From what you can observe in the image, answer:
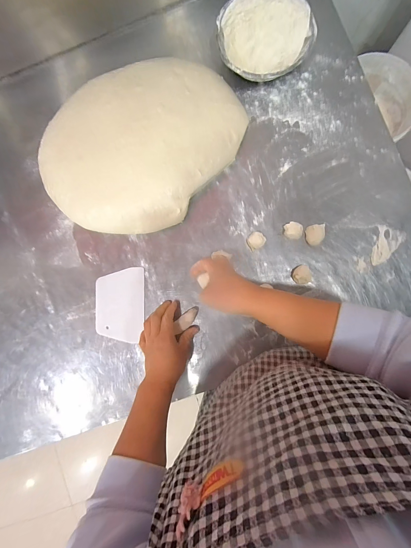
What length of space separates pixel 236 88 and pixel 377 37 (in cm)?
69.9

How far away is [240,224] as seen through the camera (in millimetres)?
503

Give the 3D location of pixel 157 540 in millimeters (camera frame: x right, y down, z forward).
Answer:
(-37, 207, 195)

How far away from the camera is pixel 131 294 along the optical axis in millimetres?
509

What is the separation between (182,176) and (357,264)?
14.70 inches

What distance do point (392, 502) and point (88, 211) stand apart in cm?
54.7

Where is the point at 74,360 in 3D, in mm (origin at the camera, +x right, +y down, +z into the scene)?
(-269, 179, 516)

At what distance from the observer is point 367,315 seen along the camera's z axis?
281mm

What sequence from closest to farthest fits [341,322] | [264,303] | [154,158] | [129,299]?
1. [341,322]
2. [264,303]
3. [154,158]
4. [129,299]

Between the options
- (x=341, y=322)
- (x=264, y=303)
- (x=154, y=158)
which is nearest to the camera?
(x=341, y=322)

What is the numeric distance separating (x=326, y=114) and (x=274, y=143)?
117 mm

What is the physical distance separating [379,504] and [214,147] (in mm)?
503

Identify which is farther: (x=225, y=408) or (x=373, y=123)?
(x=373, y=123)

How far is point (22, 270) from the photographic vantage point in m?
0.528

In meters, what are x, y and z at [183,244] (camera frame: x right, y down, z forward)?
(-0.044, -0.060, 0.512)

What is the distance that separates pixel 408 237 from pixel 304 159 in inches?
9.81

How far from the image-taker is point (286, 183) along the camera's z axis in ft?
1.642

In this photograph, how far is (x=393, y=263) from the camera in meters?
0.478

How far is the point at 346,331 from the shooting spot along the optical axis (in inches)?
11.04

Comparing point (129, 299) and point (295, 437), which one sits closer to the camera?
point (295, 437)

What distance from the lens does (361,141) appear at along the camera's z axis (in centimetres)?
49.3

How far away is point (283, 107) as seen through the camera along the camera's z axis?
1.671 feet

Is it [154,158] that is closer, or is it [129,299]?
[154,158]
